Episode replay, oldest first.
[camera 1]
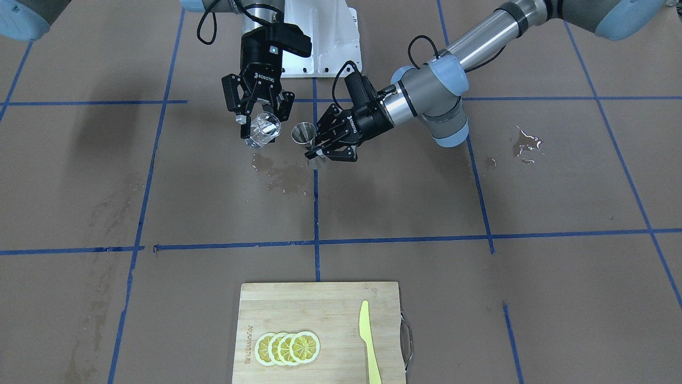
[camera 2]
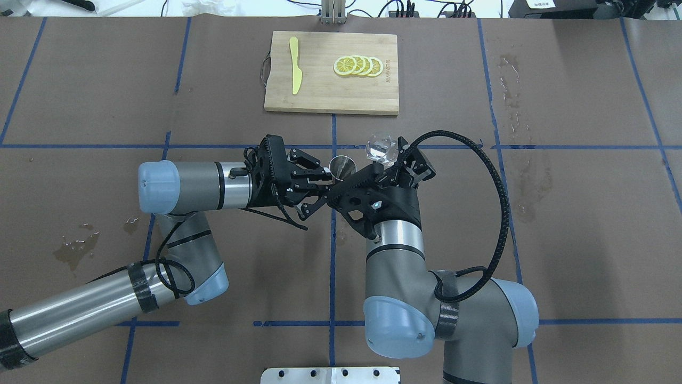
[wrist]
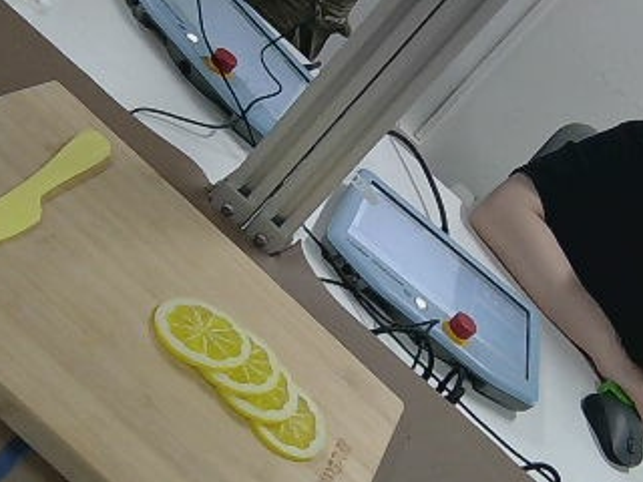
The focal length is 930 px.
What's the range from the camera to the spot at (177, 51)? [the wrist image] approx. 105.6 centimeters
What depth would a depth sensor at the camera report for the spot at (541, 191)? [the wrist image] approx. 132.2 centimeters
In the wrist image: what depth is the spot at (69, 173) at approx. 56.7 centimeters
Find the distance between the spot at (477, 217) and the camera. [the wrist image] approx. 132.7 centimeters
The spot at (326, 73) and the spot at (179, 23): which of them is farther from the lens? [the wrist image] the spot at (179, 23)
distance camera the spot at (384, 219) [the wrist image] approx. 107.7 centimeters
